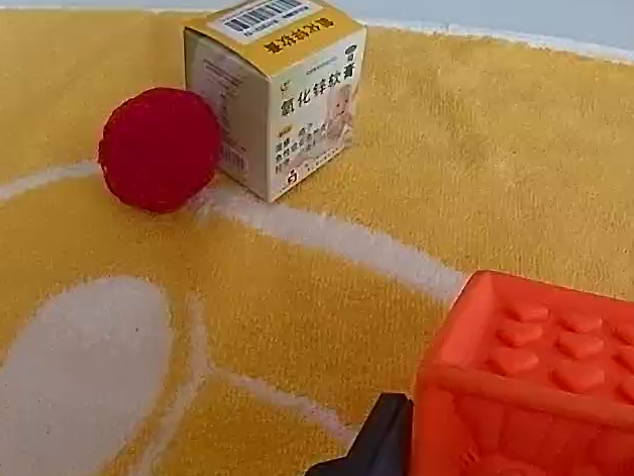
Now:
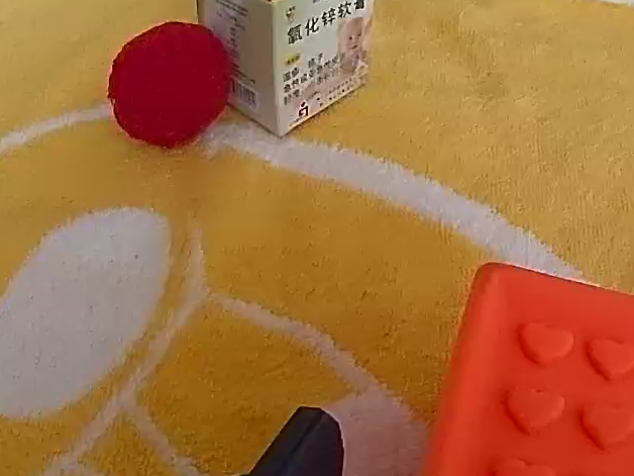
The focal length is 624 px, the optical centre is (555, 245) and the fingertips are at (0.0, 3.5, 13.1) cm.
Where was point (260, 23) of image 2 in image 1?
[254, 96]
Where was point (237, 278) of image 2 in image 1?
[241, 353]
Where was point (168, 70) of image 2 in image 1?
[160, 138]
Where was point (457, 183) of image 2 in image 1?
[444, 253]
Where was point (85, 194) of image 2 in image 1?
[77, 259]
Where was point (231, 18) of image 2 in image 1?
[222, 86]
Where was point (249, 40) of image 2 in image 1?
[241, 110]
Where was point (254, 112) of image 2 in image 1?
[244, 178]
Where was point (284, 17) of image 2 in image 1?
[278, 91]
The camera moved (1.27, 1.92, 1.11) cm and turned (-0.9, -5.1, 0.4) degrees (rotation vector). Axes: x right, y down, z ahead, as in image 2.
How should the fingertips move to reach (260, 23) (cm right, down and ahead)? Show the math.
Same point in image 1: (254, 96)
Lens distortion: too large to triangulate
Depth by eye ~ 15.9 cm
Right of the camera ~ -8.6 cm
Down from the camera ~ -6.5 cm
From the fingertips = (right, down, depth) - fingertips = (-8.6, -6.5, 15.9) - (0.0, 3.5, 13.1) = (-8.6, -10.0, 2.8) cm
Between the fingers? no
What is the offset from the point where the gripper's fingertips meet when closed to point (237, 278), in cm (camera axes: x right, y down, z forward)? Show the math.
Same point in image 1: (241, 353)
Lens distortion: large, but it has little effect on this depth
With the camera's turn undone = (241, 353) rotated by (0.9, 5.1, -0.4) degrees = (309, 341)
Shift in x = 309 - 237 = 72 px
Pixels from centre = 309 - 555 = -246 px
Depth = (focal length * move right - pixels from centre * move ahead) / shift = (624 * 1.27 - (-246) * 1.11) / 72 = (792.48 - (-273.06)) / 72 = 1065.54 / 72 = 14.8 cm
Right of the camera ~ -8.4 cm
Down from the camera ~ 0.9 cm
From the fingertips = (right, down, depth) - fingertips = (-8.4, 0.9, 14.8) - (0.0, 3.5, 13.1) = (-8.4, -2.6, 1.7) cm
Between the fingers? no
